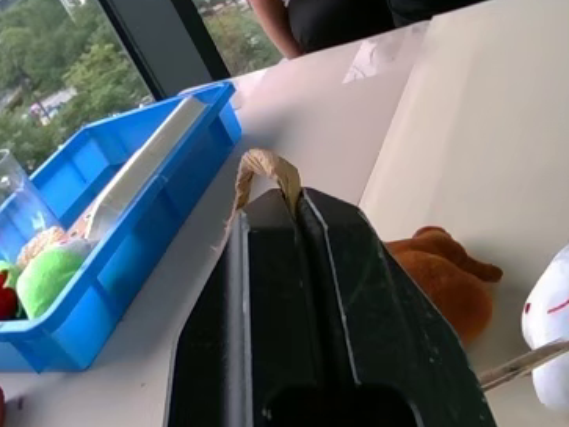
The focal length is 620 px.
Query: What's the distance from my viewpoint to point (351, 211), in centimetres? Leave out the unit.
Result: 8.4
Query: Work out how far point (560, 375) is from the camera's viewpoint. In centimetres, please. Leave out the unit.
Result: 24.8
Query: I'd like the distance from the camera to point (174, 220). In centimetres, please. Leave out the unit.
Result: 53.7
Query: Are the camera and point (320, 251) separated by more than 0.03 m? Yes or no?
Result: yes
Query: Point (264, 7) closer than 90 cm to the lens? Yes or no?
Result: no
